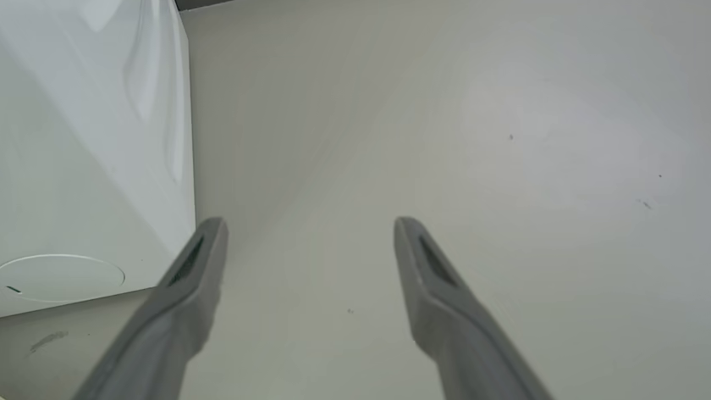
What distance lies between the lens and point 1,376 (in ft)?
1.293

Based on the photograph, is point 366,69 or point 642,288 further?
point 366,69

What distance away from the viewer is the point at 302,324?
445 millimetres

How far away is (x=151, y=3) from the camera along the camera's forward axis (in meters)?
0.508

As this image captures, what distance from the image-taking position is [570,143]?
59.2 cm

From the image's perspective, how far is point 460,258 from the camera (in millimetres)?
490

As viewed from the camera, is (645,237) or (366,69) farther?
(366,69)

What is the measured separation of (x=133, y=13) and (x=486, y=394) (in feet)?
1.604

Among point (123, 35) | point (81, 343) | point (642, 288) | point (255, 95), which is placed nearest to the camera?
point (123, 35)

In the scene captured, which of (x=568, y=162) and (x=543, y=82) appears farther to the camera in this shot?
(x=543, y=82)

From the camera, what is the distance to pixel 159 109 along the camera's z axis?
441mm

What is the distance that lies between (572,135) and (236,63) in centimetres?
52.7

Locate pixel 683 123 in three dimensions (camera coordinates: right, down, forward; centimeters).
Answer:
(44.6, -10.5, 61.2)

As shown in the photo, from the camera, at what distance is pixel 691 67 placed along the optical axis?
680 millimetres

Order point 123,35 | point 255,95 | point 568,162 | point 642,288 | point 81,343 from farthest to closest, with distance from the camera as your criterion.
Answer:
point 255,95 > point 568,162 > point 642,288 > point 81,343 > point 123,35

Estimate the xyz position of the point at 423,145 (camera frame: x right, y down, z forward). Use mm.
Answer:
(91, -75, 589)

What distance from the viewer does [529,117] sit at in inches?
24.42

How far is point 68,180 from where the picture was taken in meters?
0.271

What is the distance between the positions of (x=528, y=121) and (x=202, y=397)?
1.785 feet

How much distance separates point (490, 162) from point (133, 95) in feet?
1.431

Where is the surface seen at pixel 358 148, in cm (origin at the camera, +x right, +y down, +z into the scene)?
(0.3, -7.2, 58.7)

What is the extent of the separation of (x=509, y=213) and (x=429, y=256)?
1.506ft

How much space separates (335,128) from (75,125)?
40.3 centimetres
